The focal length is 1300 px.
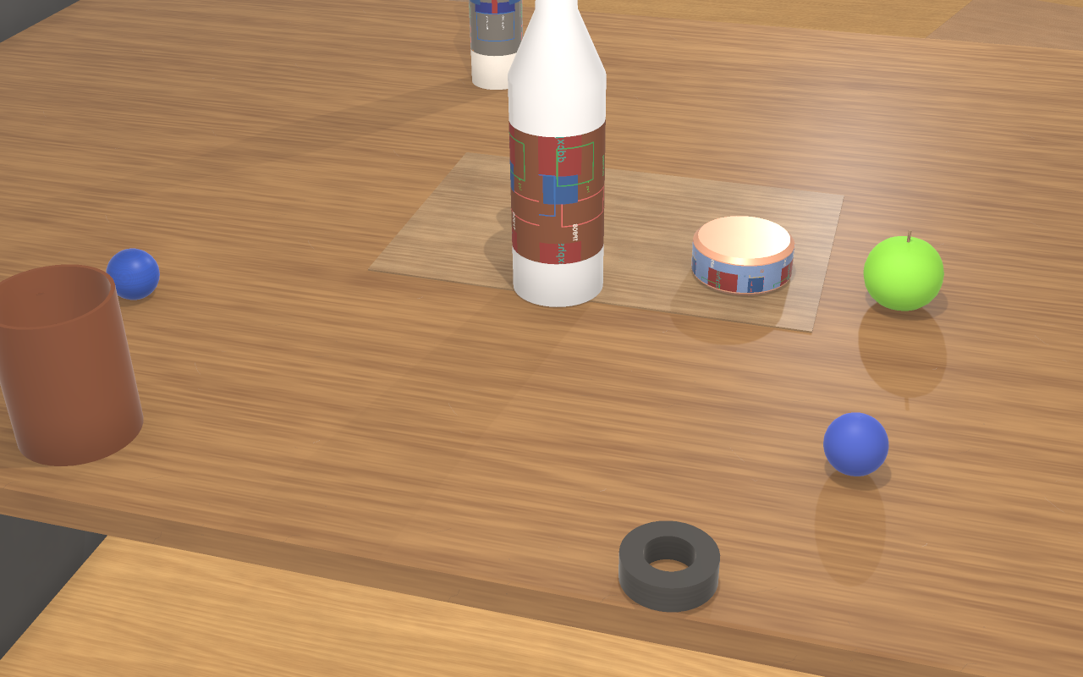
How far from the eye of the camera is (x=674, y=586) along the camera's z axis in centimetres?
76.1

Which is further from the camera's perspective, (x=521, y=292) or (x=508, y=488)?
(x=521, y=292)

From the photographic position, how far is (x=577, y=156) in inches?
39.36

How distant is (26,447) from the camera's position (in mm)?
898

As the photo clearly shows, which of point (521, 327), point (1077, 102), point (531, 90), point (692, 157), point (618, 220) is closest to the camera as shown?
point (531, 90)

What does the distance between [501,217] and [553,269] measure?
0.573 feet

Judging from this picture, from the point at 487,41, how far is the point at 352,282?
0.46 m

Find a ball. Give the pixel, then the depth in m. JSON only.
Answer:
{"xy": [134, 273], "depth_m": 1.062}

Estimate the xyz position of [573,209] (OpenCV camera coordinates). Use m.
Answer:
(0.025, -0.102, 1.023)

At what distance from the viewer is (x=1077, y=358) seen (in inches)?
39.23

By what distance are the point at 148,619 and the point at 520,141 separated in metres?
1.18

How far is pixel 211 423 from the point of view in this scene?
36.91 inches

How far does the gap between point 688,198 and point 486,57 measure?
1.167 feet

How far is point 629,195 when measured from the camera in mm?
1242

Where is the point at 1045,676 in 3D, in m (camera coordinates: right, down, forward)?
(0.281, 0.188, 0.724)

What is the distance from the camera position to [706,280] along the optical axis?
3.561 feet

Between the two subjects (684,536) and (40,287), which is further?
(40,287)

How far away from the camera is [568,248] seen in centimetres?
104.0
